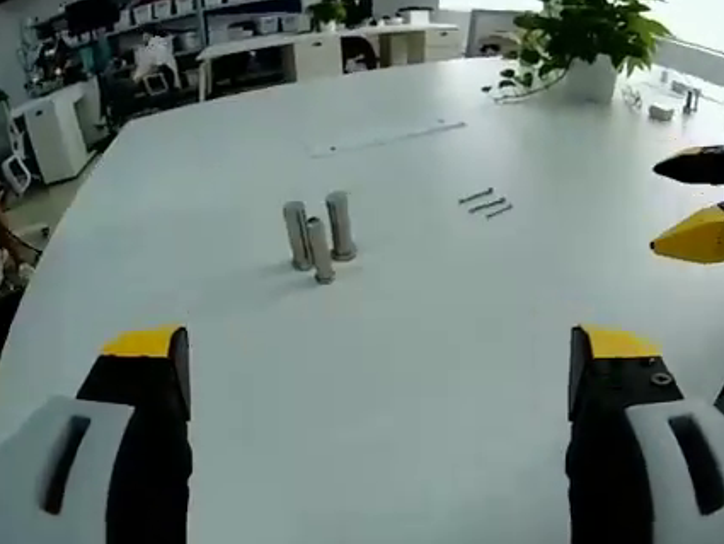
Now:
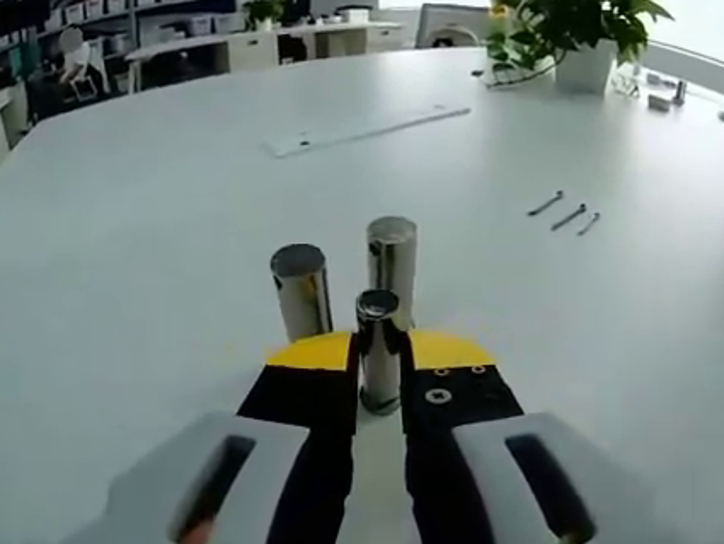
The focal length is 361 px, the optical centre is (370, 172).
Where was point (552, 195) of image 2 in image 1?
[484, 190]
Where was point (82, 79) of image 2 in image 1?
[154, 75]
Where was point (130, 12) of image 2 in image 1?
[198, 12]
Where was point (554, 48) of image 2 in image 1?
[560, 62]
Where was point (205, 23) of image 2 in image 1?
[272, 22]
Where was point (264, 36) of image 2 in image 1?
[328, 38]
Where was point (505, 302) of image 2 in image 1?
[410, 246]
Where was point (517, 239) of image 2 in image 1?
[439, 215]
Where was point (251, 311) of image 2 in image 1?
[278, 239]
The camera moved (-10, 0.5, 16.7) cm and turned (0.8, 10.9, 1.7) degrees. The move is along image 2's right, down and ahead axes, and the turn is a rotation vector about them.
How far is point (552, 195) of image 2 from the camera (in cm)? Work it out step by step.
Match in image 1: (484, 190)
Lens distortion: too large to triangulate
Depth ≈ 28.9 cm
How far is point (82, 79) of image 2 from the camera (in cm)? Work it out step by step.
Match in image 1: (154, 75)
Lens distortion: too large to triangulate
Depth ≈ 305.2 cm
